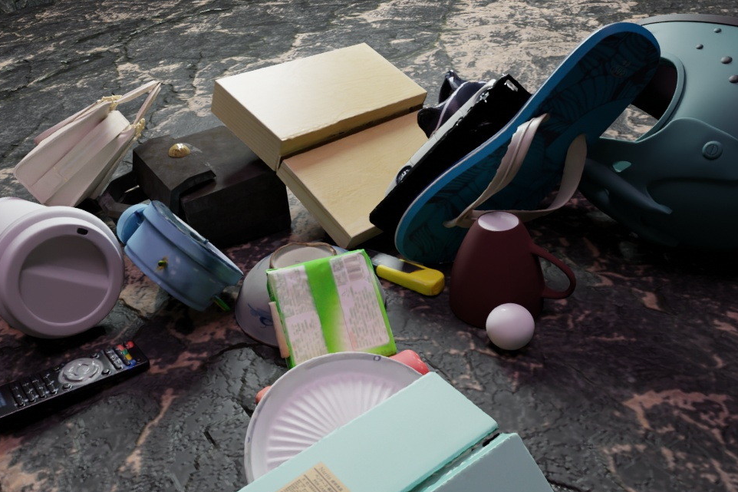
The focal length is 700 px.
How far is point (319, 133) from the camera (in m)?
0.805
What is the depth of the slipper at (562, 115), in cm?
64.9
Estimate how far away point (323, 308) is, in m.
0.600
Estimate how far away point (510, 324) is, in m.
0.586
